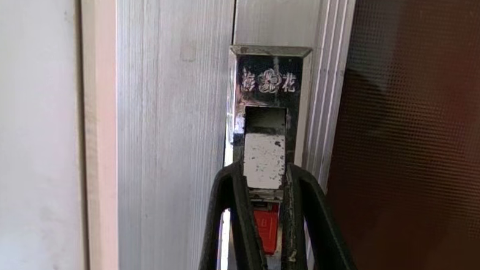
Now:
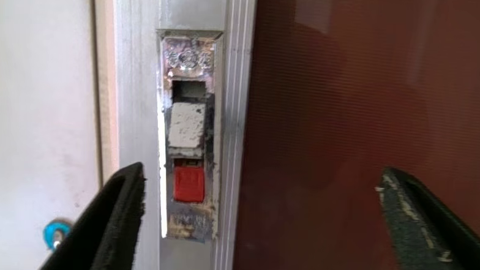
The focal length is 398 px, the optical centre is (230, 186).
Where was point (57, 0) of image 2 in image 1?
[37, 34]
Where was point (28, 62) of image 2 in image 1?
[2, 103]
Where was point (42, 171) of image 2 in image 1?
[15, 225]
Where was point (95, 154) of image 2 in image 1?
[79, 207]
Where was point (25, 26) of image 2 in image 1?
[0, 62]
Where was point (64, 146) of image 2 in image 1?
[42, 195]
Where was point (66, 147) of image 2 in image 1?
[44, 197]
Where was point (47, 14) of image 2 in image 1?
[26, 50]
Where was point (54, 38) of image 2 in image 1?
[33, 76]
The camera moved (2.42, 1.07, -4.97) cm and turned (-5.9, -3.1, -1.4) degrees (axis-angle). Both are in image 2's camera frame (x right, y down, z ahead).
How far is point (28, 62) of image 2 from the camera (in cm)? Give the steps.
Same point in image 1: (2, 103)
Lens distortion: small
With the camera's turn undone = (2, 103) rotated by (5.9, 3.1, 1.4) degrees = (27, 57)
Parallax in y = 57 - 62 = -5 px, too small to triangulate
Estimated depth ≈ 43.9 cm
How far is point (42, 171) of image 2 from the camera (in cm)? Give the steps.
Same point in image 1: (15, 225)
Lens distortion: small
With the camera's turn undone = (15, 225) rotated by (5.9, 3.1, 1.4) degrees = (42, 179)
Parallax in y = 179 - 171 = 8 px, too small to triangulate
Estimated depth ≈ 48.6 cm
